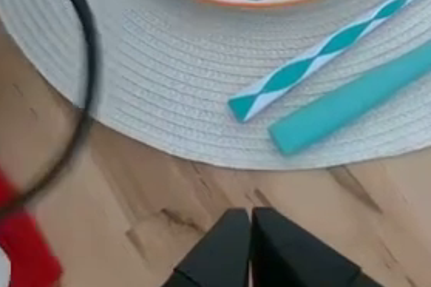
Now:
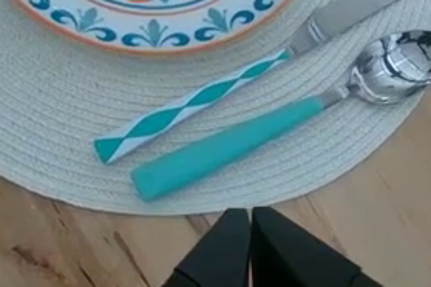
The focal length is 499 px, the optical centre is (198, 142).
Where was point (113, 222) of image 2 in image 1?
[254, 179]
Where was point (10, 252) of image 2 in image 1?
[158, 214]
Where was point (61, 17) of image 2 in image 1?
out of view
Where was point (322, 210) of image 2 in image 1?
out of view
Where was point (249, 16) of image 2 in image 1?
out of view
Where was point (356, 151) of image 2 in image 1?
out of view
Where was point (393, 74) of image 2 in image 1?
out of view
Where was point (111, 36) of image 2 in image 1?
out of view
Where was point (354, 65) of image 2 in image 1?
out of view
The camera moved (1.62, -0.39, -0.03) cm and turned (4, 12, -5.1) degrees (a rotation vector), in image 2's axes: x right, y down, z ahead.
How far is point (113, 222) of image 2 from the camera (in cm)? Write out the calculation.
In image 1: (254, 179)
Lens distortion: small
Corrected for the turn = (254, 179) rotated by (-4, -12, 5.1) degrees = (144, 215)
Parallax in x = 144 - 113 = 31 px
Pixels from centre = 144 - 198 = -54 px
Depth = (focal length * move right - pixels from centre * move ahead) / parallax = (499 * 1.62 - (-54) * (-0.03)) / 31 = (808.38 - 1.62) / 31 = 806.76 / 31 = 26.0 cm
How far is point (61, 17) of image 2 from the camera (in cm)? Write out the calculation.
In image 1: out of view, so can't triangulate
Estimated depth: about 25.9 cm
